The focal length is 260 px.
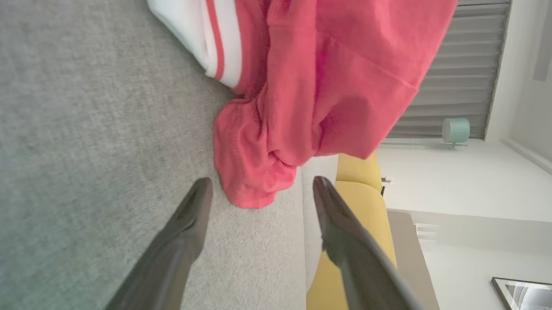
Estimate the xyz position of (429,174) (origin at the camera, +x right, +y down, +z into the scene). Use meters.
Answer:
(1.455, 0.183, 2.476)

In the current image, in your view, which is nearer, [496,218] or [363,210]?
[363,210]

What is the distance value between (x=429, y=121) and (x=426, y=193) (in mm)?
1669

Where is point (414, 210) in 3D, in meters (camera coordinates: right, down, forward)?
(1.023, 0.413, 1.917)

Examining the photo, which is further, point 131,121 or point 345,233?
point 131,121

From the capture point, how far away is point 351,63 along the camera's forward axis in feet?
0.360

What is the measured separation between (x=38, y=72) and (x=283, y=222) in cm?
25.7

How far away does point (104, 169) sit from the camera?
8.9 centimetres

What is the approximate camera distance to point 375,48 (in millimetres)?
105

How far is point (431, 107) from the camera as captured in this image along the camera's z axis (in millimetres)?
3356

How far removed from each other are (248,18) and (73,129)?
0.086 meters

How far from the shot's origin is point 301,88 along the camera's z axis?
0.378 feet

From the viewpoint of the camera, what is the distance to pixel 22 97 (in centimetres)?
6.6

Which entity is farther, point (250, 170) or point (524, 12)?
point (524, 12)

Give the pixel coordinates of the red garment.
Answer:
[313,70]

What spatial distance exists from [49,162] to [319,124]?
0.388 feet

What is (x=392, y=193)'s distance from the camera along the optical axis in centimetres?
217.2

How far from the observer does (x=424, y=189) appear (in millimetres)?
2209
